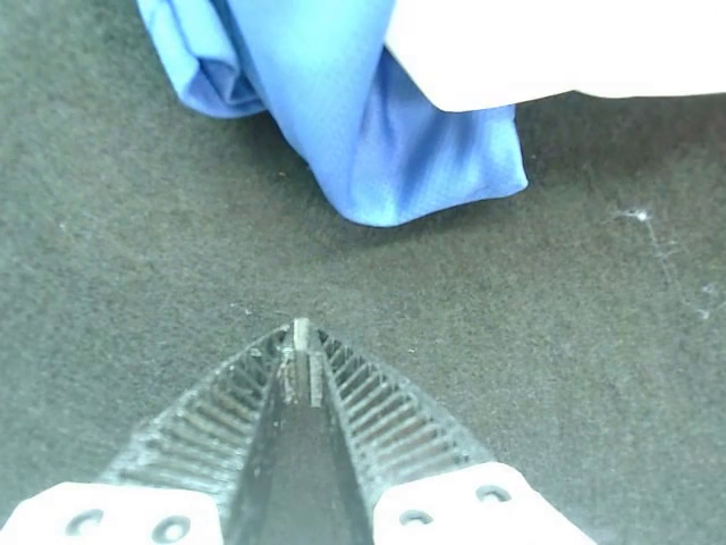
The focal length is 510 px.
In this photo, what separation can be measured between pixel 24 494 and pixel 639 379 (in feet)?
0.611

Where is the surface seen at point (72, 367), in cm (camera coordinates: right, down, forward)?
(-8.3, 3.0, 15.5)

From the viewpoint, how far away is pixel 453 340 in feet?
0.500

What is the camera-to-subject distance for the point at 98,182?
0.506 ft

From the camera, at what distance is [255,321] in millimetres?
153

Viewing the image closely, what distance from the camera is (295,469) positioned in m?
0.151

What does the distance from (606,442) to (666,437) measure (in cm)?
1.8

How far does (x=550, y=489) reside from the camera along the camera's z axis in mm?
153

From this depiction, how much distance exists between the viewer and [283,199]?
15.3cm

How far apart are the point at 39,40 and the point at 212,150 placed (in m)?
0.062

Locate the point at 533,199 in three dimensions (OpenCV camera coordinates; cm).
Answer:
(5.4, -2.0, 15.3)

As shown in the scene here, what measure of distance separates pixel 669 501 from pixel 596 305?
6.2 cm

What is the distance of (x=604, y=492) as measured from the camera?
15.3 cm

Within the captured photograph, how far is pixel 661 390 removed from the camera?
0.500 feet
